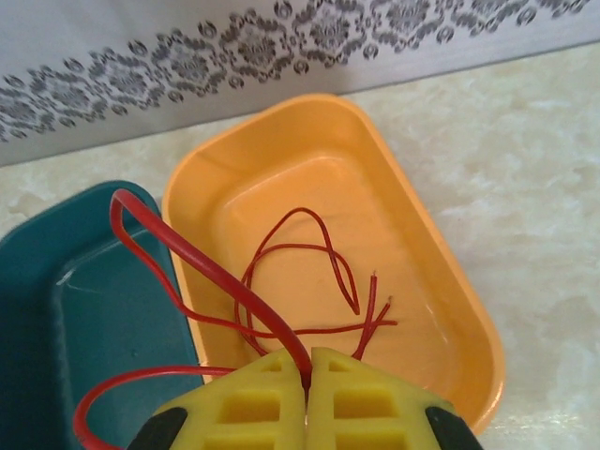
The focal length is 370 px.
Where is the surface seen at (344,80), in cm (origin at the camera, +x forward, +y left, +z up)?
(33.2, -4.0, 13.4)

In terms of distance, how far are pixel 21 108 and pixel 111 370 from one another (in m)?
0.256

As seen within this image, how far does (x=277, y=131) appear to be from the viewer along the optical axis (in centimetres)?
29.1

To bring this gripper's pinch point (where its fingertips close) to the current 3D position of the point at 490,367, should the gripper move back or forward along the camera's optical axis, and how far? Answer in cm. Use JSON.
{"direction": "forward", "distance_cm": 9.7}

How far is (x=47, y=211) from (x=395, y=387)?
319 mm

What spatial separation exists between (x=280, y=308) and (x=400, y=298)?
0.091 meters

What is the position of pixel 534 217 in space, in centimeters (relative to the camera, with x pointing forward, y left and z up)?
(27.0, -17.3, 0.9)

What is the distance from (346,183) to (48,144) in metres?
0.325

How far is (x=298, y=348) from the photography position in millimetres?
78

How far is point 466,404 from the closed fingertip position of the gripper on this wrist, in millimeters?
162

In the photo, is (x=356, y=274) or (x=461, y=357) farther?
(x=356, y=274)

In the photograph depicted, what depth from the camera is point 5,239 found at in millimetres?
296

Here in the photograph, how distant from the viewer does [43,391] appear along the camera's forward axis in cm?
29.4

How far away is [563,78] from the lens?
300 millimetres

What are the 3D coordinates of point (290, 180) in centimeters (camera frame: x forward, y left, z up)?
(32.0, 0.9, 4.2)

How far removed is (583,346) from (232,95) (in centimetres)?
33.5

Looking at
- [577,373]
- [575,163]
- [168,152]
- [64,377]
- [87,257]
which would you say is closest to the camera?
[577,373]

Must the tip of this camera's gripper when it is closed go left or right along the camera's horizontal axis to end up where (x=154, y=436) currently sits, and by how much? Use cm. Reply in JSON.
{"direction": "left", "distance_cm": 2.3}

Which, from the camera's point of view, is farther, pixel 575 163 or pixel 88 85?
pixel 88 85

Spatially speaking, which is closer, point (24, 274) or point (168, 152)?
point (24, 274)

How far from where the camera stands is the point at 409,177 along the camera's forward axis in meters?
0.303

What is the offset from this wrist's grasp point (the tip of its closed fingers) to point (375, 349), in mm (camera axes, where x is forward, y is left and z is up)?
(168, -53, -50)

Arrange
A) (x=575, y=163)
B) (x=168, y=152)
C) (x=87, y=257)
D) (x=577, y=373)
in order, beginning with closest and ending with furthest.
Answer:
(x=577, y=373), (x=575, y=163), (x=87, y=257), (x=168, y=152)

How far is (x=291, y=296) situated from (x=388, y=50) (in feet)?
0.711

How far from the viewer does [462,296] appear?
0.678 ft

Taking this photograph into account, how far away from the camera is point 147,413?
0.286m

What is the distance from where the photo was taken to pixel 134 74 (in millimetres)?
313
